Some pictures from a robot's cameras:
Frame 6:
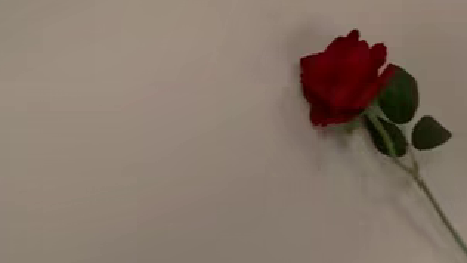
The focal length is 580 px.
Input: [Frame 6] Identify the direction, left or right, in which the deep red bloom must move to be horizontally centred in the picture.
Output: Left.
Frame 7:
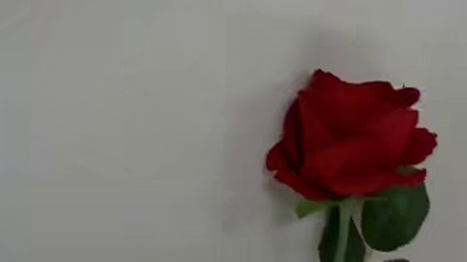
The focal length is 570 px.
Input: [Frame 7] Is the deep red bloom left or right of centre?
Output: Right.
